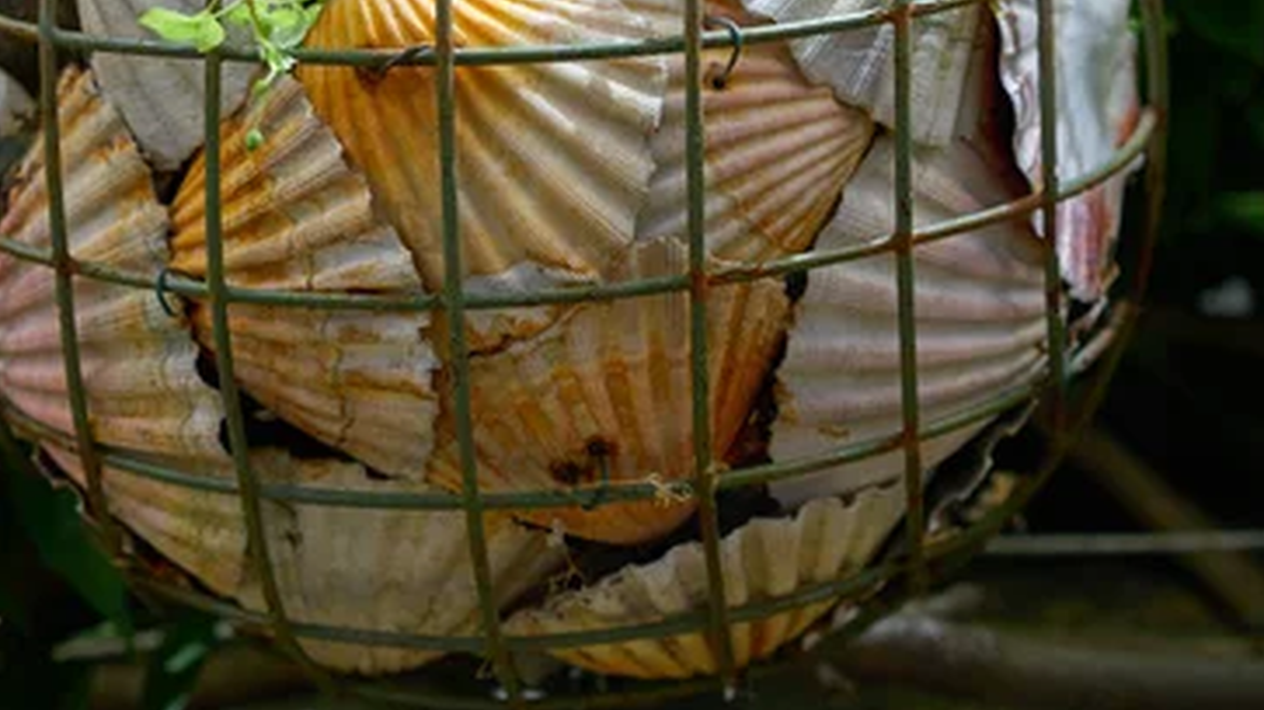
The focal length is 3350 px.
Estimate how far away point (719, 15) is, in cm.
87.5
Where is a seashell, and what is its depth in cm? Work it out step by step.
Location: (109, 339)
Edge pixels: (67, 74), (207, 582)
Span in pixels = sqrt((207 - 67)^2 + (582 - 74)^2) = 527 px
Physical span: about 14.6 cm
Depth = focal length * physical span / span in pixels = 3350 * 14.6 / 527 = 92.8 cm
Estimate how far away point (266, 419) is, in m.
0.92
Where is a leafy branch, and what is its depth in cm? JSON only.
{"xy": [259, 1], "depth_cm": 85.8}
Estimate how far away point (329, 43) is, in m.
0.88
